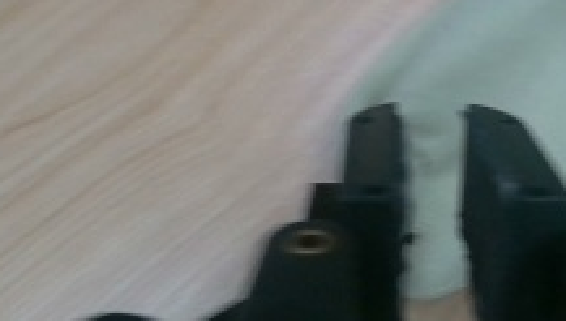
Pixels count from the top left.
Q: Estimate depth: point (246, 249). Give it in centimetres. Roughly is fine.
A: 17 centimetres
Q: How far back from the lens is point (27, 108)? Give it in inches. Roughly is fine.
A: 8 inches
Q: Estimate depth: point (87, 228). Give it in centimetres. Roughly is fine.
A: 18 centimetres
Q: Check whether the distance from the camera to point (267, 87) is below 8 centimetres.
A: no
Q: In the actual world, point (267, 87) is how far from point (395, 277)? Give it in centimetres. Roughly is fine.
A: 12 centimetres
